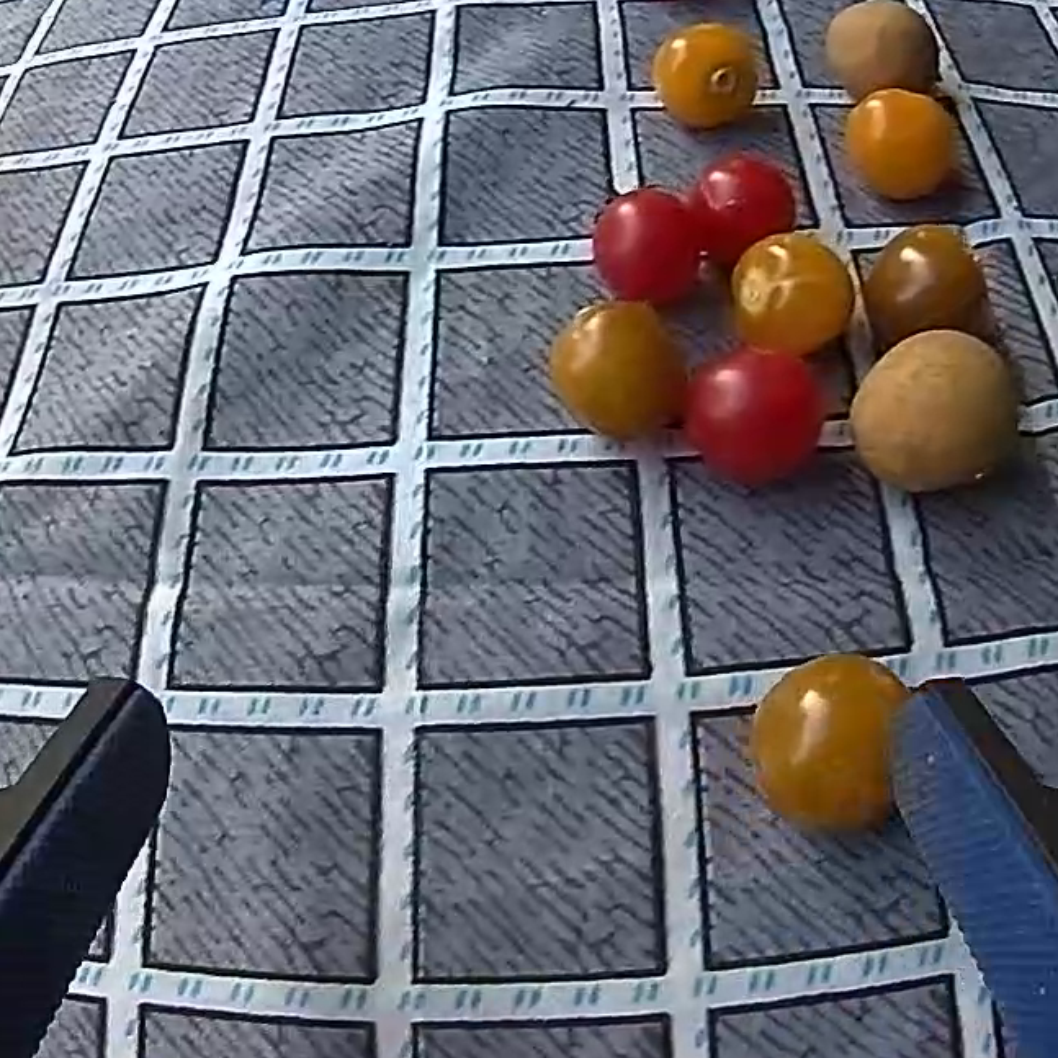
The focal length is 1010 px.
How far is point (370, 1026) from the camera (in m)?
0.116
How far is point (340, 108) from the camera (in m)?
0.214
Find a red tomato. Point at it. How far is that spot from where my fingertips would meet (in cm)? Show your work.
Where the fingertips would meet: at (529, 675), depth ≈ 13.1 cm
Red tomato: at (643, 234), depth ≈ 16.9 cm
Ahead = object depth − fingertip depth = 16.9 − 13.1 = 3.8 cm
Right of the fingertips ≈ 1.9 cm
Down from the fingertips ≈ -6.5 cm
Total distance = √(ahead² + right² + down²) = √(3.8² + 1.9² + (-6.5)²) = 7.8 cm
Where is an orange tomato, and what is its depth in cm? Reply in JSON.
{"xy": [896, 131], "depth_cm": 18.0}
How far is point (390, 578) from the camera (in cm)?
15.3
